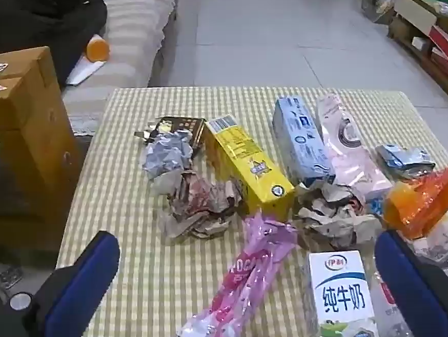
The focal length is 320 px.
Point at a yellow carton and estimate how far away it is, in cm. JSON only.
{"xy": [234, 153], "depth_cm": 32.6}
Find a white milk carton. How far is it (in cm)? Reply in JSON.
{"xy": [342, 328], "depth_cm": 21.2}
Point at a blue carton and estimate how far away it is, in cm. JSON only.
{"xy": [305, 163], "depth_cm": 34.0}
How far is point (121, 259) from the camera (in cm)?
28.3
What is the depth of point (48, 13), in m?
0.78
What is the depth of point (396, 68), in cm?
169.6
